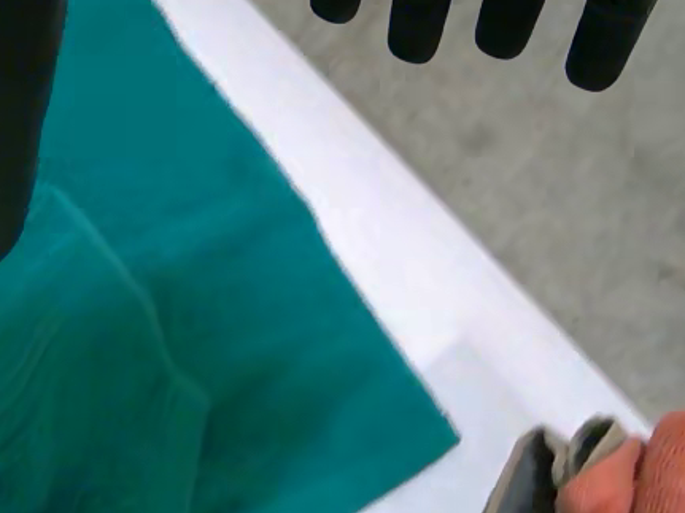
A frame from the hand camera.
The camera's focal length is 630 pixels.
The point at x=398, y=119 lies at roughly 630 millimetres from the camera.
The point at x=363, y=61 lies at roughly 632 millimetres from the camera.
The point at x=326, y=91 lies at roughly 636 millimetres from the camera.
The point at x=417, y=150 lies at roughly 628 millimetres from the camera.
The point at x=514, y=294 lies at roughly 592 millimetres from the camera.
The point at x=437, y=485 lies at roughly 329 millimetres from the camera.
